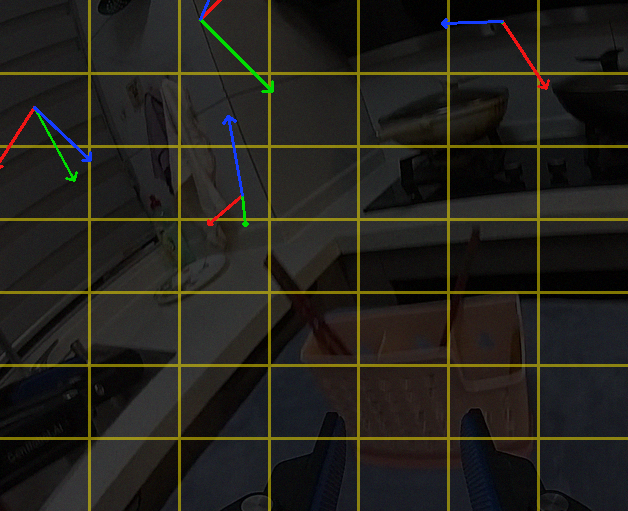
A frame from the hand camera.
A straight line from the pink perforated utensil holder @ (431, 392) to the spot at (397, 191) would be 72.6 cm long.
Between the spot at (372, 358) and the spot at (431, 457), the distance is 13.3 cm.
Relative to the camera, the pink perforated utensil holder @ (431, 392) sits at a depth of 31.5 cm.
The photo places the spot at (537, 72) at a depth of 98.5 cm.
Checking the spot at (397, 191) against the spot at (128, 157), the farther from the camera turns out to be the spot at (128, 157).
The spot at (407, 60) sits 117.3 cm from the camera.
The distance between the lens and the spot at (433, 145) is 89.3 cm.
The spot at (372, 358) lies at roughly 31.7 cm from the camera.
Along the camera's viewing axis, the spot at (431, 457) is 35.5 cm out.
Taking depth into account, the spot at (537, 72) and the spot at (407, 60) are 38.8 cm apart.
